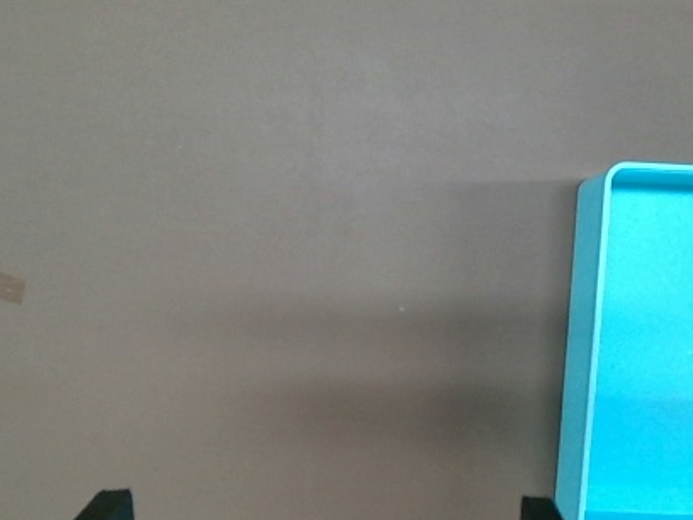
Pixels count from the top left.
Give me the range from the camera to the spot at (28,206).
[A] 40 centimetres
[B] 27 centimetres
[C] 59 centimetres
C
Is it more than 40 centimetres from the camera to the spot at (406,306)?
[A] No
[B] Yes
B
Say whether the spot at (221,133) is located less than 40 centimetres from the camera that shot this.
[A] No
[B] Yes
A
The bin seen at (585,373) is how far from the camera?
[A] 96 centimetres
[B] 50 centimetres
B
